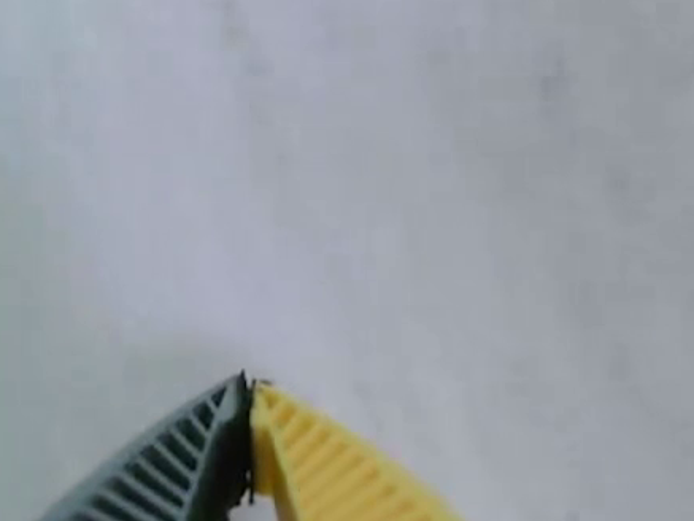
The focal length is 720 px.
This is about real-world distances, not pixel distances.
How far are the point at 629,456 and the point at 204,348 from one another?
8.8 cm

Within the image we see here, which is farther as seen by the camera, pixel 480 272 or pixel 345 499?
pixel 480 272

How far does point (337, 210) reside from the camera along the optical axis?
0.16 meters

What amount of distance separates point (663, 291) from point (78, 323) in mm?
125

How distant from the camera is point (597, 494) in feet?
0.45

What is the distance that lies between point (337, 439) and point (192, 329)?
59mm

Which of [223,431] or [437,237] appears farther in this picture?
[437,237]

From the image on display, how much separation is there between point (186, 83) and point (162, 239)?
39mm

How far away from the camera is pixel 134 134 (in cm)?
17.2

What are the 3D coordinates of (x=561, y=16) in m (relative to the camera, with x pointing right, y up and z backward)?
(0.046, 0.052, -0.158)

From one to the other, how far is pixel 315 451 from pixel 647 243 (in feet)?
0.27

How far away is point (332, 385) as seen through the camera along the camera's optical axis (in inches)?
5.89

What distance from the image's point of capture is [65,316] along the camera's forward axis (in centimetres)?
16.3

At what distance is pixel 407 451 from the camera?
14.5cm

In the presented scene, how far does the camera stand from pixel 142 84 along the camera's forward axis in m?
0.17

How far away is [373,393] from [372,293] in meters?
0.02

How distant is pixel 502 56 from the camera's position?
159mm

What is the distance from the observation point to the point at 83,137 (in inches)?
6.88

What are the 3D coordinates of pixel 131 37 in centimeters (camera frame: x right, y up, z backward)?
(-5.4, 5.6, -17.8)

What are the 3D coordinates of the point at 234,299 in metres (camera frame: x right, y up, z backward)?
(-0.025, -0.009, -0.157)

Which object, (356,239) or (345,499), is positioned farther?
(356,239)
